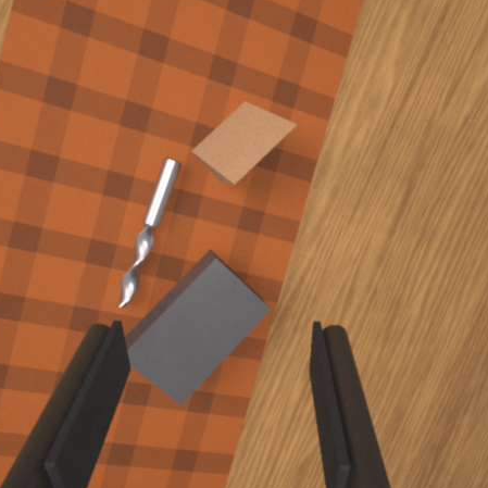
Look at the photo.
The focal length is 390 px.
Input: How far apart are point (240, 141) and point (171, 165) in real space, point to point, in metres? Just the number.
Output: 0.05
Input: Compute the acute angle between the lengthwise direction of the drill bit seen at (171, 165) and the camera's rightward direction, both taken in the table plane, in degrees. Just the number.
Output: 70
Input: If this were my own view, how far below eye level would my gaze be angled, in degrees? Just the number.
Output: 74
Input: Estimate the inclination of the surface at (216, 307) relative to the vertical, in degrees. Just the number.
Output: 90
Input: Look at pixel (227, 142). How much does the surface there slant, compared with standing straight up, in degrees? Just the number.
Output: 29
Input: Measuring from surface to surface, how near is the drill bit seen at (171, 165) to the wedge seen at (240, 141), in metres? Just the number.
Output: 0.01
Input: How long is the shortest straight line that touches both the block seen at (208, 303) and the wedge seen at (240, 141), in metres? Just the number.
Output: 0.05
